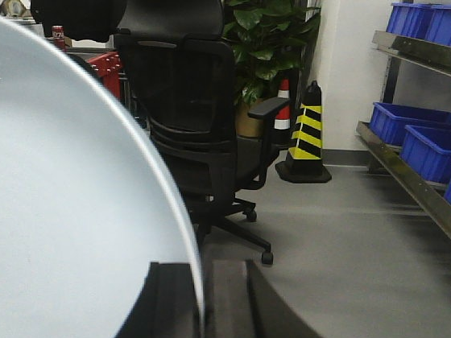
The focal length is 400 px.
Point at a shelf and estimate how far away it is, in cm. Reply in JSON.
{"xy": [412, 189], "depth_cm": 181.5}
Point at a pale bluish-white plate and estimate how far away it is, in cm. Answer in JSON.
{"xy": [39, 218], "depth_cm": 16.6}
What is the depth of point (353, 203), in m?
2.31
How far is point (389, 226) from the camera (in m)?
2.08
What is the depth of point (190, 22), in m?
1.32
